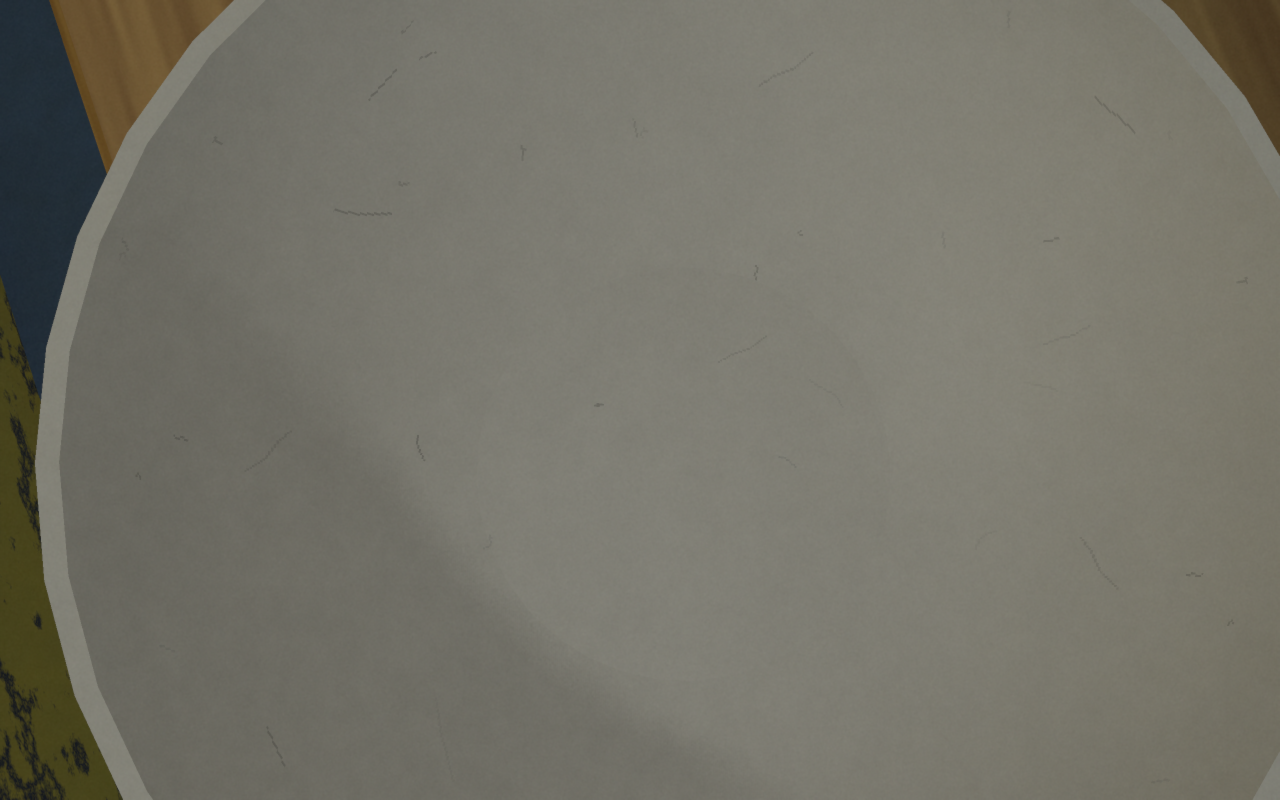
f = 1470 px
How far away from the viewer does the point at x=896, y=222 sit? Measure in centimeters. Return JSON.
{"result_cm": 24.0}
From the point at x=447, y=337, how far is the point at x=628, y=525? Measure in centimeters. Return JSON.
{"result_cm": 4.3}
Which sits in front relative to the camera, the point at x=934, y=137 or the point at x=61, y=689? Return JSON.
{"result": "point at x=934, y=137"}
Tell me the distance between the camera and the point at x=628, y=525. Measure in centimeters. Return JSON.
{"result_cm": 24.0}
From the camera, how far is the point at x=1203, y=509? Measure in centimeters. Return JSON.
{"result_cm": 21.2}
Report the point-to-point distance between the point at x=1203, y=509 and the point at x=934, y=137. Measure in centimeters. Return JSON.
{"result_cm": 7.0}
